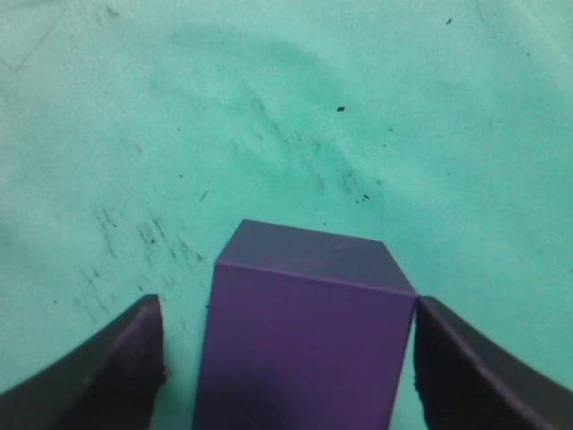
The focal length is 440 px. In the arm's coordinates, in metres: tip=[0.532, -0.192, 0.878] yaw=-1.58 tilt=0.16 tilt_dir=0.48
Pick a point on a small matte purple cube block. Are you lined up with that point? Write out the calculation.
Small matte purple cube block: pixel (304, 340)
Going straight down, the gripper lands at: (284, 291)
Error right in the image: about 0.005 m
Error up in the image: about -0.012 m
Image right, in the arm's axes = (cos(yaw), sin(yaw)) = (cos(-1.58), sin(-1.58)) = (-0.009, -1.000)
Image up, in the arm's axes = (-sin(yaw), cos(yaw)) = (1.000, -0.009)
Move = error right * image right + error up * image up = 0.005 * (-0.009, -1.000) + (-0.012) * (1.000, -0.009) = (-0.012, -0.005) m
New position = tip + move = (0.532, -0.192) + (-0.012, -0.005) = (0.520, -0.197) m
Length of the move = sqrt((-0.012)^2 + (-0.005)^2) = 0.013 m
Lined up (within 0.02 m)? 0.013 < 0.02, so yes
